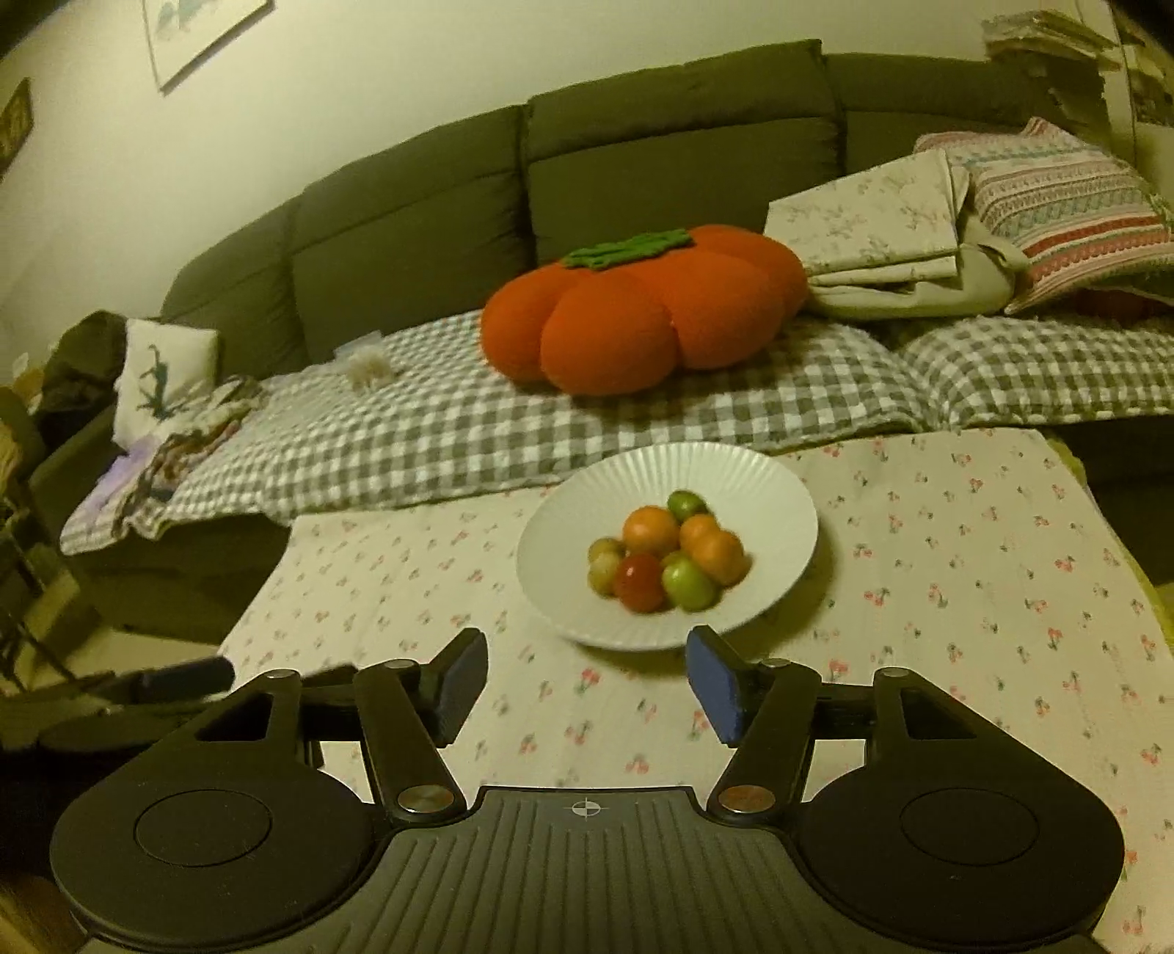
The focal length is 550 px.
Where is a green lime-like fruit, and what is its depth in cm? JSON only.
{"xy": [687, 584], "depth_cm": 32.3}
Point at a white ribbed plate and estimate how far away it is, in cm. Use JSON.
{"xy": [756, 498], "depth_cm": 39.6}
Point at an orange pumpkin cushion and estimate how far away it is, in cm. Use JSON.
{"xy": [662, 303], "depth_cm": 46.7}
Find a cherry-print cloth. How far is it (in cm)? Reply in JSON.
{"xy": [968, 564], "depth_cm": 31.5}
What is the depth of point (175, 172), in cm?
107.8
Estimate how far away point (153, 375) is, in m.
1.05
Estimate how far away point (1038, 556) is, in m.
0.29
